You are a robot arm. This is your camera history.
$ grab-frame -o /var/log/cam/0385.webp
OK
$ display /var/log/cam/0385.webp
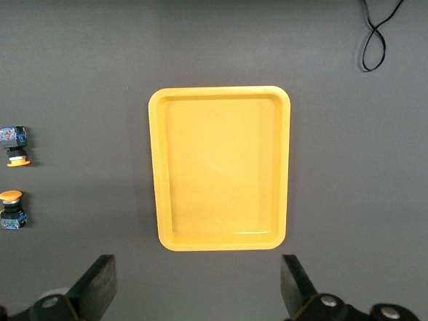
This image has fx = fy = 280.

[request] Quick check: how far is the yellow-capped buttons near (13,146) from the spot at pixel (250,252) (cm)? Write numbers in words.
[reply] fifty-four centimetres
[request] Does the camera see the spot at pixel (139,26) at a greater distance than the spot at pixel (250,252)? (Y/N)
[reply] N
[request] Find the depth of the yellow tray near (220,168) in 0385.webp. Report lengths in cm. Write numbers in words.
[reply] fifty-eight centimetres
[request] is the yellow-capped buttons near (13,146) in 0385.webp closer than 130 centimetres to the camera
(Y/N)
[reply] Y
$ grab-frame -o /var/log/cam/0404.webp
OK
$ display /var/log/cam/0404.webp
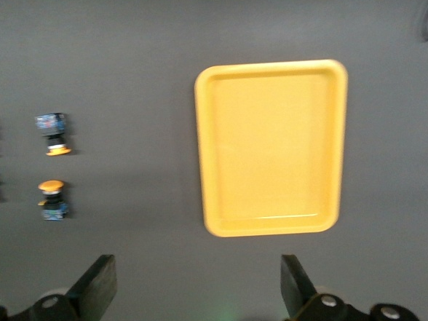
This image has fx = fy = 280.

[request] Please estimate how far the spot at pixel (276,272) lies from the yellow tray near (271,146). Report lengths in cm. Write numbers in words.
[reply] twenty-nine centimetres
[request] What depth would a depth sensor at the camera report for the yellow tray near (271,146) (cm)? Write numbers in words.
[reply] fifty-six centimetres
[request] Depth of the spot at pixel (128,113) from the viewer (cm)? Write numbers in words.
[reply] fifty-four centimetres
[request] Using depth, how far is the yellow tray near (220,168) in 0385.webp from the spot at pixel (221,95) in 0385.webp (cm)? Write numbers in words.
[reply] fifteen centimetres
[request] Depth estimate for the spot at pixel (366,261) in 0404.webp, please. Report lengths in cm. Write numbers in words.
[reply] sixty-three centimetres
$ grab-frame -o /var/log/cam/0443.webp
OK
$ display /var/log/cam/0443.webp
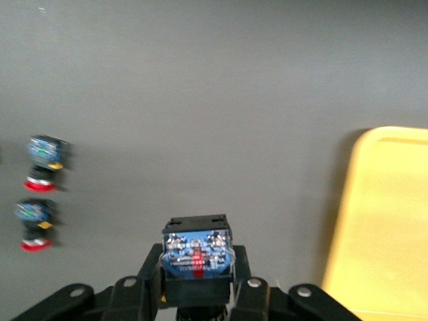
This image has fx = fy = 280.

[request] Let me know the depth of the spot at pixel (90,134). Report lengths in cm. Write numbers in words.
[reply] forty-one centimetres
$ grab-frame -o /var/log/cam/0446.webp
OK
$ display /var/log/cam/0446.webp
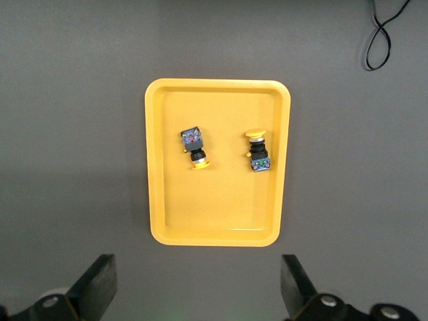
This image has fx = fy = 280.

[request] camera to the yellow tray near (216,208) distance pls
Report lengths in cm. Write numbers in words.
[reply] sixty centimetres
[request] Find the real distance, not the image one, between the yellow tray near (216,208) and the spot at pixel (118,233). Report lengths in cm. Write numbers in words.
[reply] twenty-two centimetres
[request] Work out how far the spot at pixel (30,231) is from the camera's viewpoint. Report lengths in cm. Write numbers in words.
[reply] sixty-one centimetres
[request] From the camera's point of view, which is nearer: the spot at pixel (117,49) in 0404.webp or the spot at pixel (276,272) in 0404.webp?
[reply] the spot at pixel (117,49) in 0404.webp
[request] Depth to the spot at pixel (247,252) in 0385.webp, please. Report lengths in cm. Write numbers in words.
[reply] sixty-three centimetres
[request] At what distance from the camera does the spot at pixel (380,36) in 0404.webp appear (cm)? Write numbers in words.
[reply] fifty centimetres
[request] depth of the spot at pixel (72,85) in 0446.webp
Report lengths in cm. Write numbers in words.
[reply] fifty-four centimetres
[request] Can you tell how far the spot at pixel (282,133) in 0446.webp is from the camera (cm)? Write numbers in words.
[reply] fifty-three centimetres
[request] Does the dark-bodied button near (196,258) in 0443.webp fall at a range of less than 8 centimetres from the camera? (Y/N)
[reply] N
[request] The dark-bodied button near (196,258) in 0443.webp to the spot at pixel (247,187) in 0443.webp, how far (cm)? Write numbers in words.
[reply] twenty-nine centimetres
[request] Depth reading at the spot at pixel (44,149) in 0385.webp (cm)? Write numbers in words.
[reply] fifty-eight centimetres
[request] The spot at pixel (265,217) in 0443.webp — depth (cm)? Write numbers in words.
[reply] forty-three centimetres
